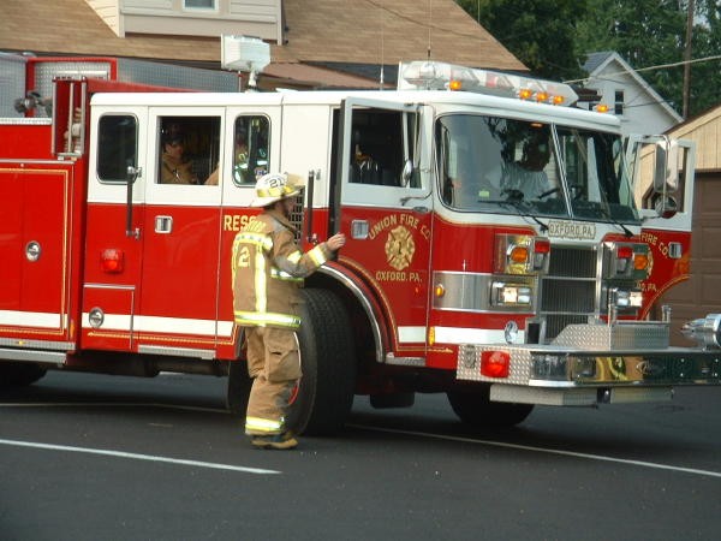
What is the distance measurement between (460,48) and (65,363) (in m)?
22.0

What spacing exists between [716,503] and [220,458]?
3.09 metres

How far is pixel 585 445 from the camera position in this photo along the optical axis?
12773 millimetres

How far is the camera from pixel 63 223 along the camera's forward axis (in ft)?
43.3

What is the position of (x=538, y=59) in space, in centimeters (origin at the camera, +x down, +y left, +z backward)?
(-561, -475, -4638)

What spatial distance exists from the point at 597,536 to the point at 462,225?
350cm

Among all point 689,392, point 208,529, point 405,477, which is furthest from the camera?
point 689,392

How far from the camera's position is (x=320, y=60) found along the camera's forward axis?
105 ft

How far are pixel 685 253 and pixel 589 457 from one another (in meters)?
2.37

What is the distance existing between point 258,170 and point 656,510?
412 centimetres

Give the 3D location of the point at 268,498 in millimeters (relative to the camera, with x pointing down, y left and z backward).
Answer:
(1237, 499, -9461)

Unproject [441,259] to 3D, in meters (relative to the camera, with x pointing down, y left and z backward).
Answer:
(-0.08, -0.55, -11.89)

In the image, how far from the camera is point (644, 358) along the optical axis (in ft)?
39.2

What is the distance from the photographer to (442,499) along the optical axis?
9.70m

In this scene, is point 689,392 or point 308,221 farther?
point 689,392

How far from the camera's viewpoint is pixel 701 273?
21.5 meters

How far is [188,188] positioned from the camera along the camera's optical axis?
1268 centimetres

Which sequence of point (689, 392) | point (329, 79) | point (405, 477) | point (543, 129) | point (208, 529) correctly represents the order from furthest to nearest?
point (329, 79)
point (689, 392)
point (543, 129)
point (405, 477)
point (208, 529)

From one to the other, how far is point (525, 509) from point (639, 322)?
3.07 meters

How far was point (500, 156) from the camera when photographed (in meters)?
12.1

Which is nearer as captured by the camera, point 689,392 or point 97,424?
point 97,424

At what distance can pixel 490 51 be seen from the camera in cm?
3462

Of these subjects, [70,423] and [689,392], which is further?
[689,392]
